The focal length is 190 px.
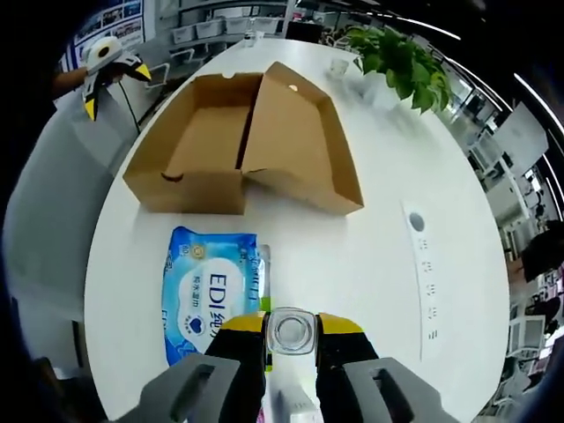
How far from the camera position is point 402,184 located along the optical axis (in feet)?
1.096

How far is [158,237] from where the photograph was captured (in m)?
0.214

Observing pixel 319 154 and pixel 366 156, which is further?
pixel 366 156

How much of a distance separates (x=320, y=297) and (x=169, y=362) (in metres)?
0.202

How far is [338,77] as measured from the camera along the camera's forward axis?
1.748ft

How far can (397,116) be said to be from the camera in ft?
1.599

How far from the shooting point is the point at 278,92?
0.924ft

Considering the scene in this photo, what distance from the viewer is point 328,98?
1.132 ft

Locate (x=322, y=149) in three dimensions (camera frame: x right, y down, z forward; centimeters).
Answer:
(5.5, -13.4, 30.3)

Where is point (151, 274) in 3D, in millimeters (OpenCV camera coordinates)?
(-186, 64, 193)

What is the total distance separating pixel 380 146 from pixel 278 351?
44.2cm

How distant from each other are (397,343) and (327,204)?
0.233 metres

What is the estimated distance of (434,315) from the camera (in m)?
0.228

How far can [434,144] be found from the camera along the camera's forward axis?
47.8cm

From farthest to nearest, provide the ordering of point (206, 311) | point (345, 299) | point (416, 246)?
point (416, 246) → point (345, 299) → point (206, 311)

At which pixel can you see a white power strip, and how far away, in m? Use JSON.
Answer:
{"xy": [424, 278], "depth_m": 0.254}

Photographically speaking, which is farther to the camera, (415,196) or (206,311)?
(415,196)

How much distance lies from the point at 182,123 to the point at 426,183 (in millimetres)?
556

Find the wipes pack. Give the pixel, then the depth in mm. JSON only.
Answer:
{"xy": [211, 285], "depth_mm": 175}
